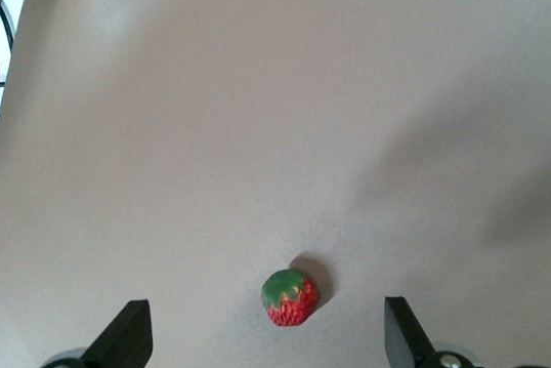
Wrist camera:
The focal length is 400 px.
depth from camera for the strawberry at pixel (290, 295)
(1) 149 millimeters
(2) 231 millimeters
(3) 555 millimeters
(4) 358 millimeters

(2) 231 millimeters

I need the width of the strawberry at pixel (290, 295).
(1) 7 millimeters
(2) 3 millimeters
(3) 33 millimeters
(4) 16 millimeters

(3) 33 millimeters

